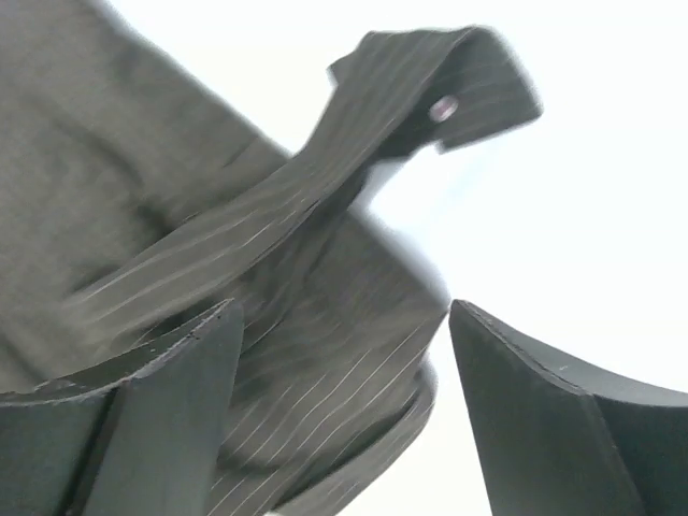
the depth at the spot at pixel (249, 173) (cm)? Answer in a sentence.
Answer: Relative to the camera, the spot at pixel (249, 173) sits at a depth of 27.1cm.
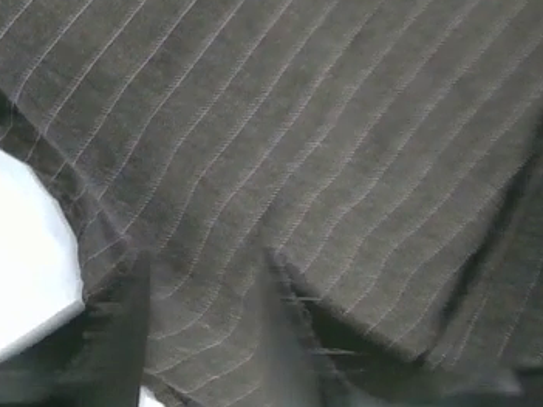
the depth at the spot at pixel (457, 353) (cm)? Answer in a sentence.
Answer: Relative to the camera, the spot at pixel (457, 353) sits at a depth of 23.3cm.
